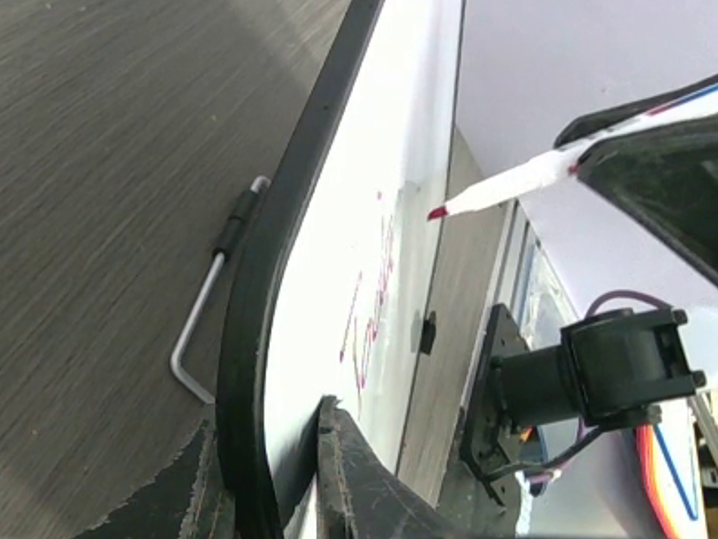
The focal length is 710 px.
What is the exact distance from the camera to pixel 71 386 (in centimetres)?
26.9

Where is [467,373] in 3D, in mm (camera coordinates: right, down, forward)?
(89, 87, 597)

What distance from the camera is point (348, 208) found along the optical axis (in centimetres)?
14.8

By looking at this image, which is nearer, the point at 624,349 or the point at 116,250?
the point at 116,250

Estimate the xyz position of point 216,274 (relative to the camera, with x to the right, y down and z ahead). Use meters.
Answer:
(-0.074, 0.003, 0.365)

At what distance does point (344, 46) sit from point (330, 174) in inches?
1.25

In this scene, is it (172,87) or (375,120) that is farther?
(172,87)

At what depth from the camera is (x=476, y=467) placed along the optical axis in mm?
536

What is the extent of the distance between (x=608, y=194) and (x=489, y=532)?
36.9cm

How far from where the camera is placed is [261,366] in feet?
0.319

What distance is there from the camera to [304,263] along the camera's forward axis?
4.48 inches

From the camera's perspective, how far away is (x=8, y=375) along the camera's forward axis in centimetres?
24.8

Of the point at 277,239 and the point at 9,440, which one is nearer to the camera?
the point at 277,239

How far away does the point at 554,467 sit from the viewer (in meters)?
0.640

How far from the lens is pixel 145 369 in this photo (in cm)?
30.5

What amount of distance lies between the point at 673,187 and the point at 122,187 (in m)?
0.231

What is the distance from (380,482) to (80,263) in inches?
9.18
